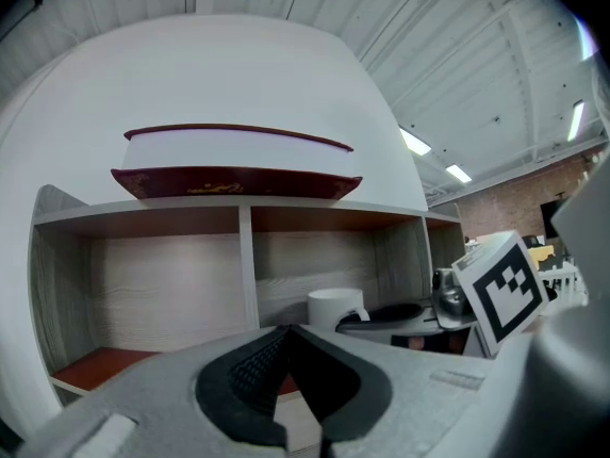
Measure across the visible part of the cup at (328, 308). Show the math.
Real span ≈ 7.5 cm
Endpoints: (307, 310), (363, 307)
Span in pixels = √((363 − 307)² + (310 − 307)²) = 56 px
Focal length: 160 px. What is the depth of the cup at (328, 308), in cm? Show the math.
Distance = focal length × real span / span in pixels = 160 × 7.5 / 56 = 21.4 cm
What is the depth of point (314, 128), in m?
0.366
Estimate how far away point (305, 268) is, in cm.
30.6
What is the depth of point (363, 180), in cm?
38.8
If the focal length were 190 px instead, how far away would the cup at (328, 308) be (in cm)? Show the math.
Distance = focal length × real span / span in pixels = 190 × 7.5 / 56 = 25.4 cm
